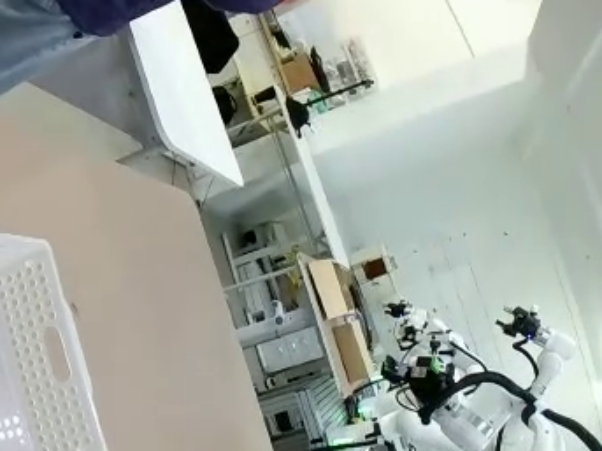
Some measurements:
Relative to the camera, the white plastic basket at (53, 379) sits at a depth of 0.654 metres.
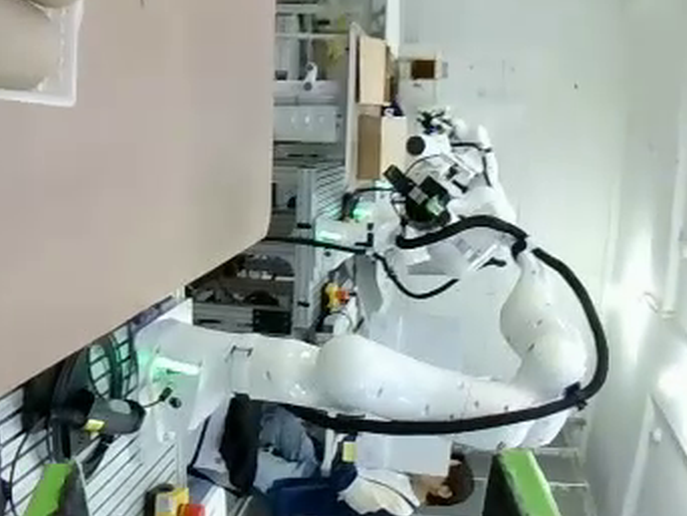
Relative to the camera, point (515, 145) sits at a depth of 5.633 metres.
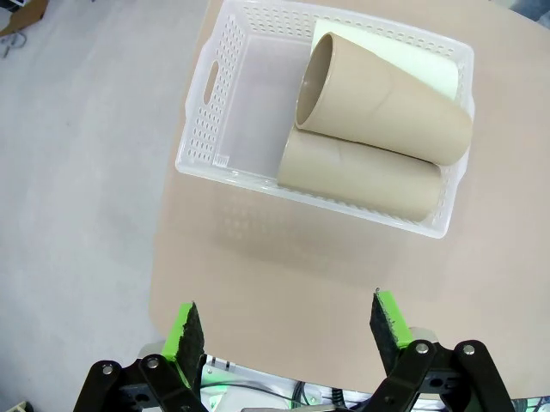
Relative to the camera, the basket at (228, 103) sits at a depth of 0.411 metres.
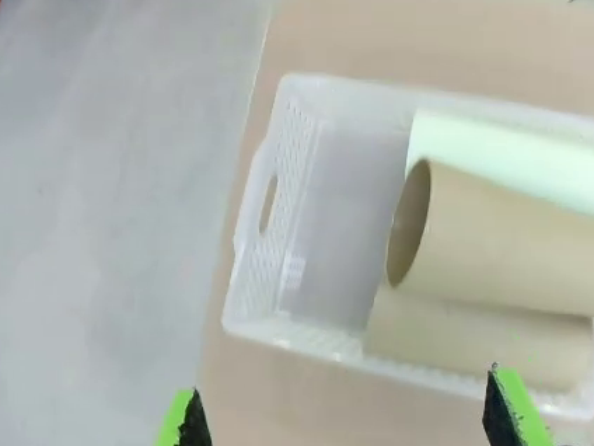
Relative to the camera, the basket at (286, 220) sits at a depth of 0.486 metres.
